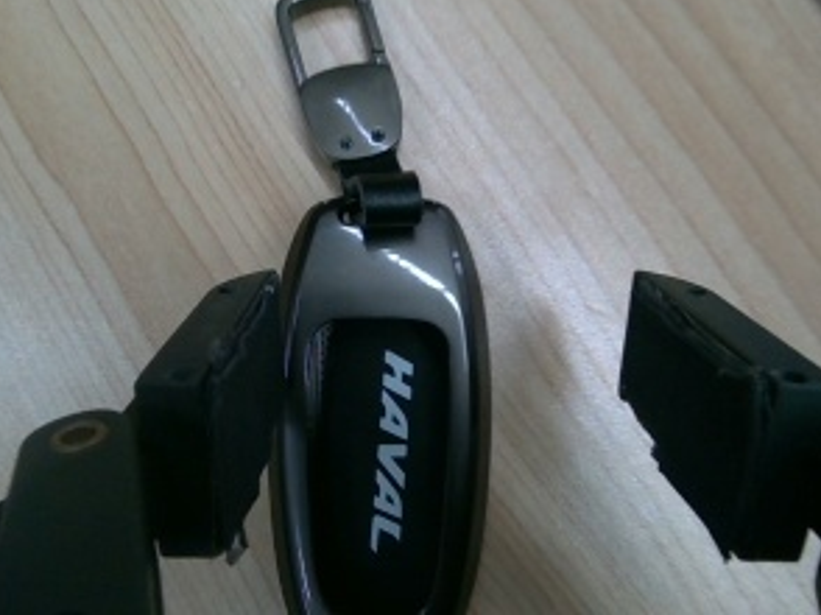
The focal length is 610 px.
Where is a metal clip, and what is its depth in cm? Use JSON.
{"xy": [350, 99], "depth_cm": 12.8}
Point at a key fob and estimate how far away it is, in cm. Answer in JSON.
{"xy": [378, 459], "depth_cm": 11.5}
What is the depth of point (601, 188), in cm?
13.4
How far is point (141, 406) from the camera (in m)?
0.07
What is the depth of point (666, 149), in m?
0.14
